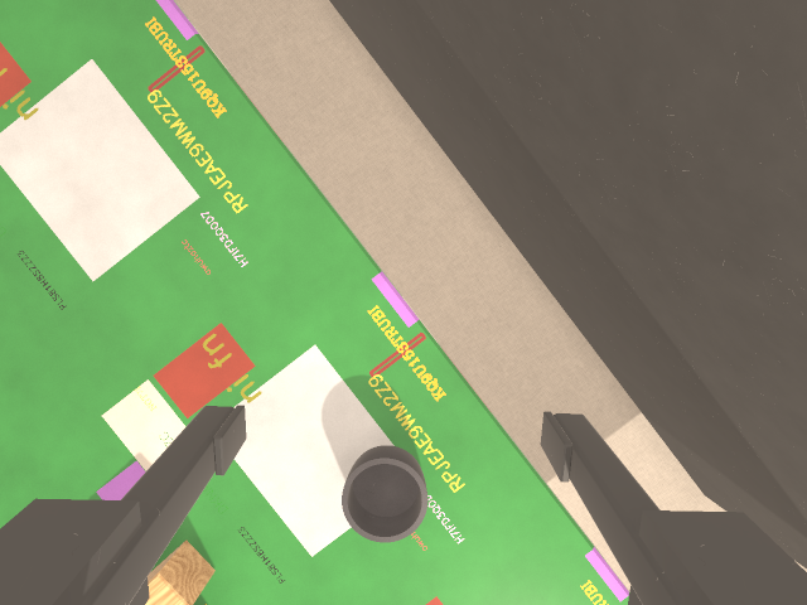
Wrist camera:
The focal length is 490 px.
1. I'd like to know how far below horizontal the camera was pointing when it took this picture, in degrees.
87
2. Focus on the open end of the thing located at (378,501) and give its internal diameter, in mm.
45
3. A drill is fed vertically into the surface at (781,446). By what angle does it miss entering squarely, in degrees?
90
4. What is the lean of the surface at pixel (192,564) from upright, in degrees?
0
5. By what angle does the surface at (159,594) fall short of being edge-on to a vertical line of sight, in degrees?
90
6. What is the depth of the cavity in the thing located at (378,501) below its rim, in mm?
23
